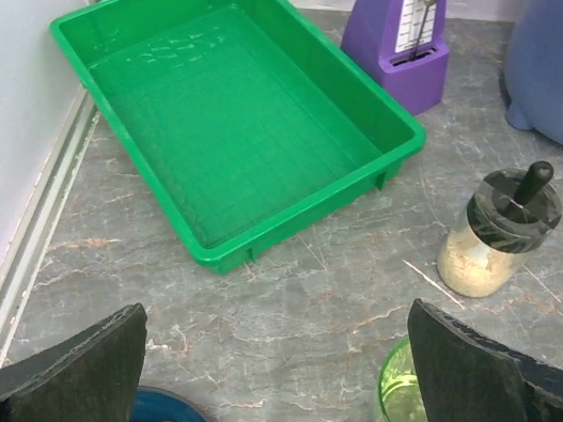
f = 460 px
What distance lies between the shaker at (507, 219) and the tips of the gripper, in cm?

24.6 cm

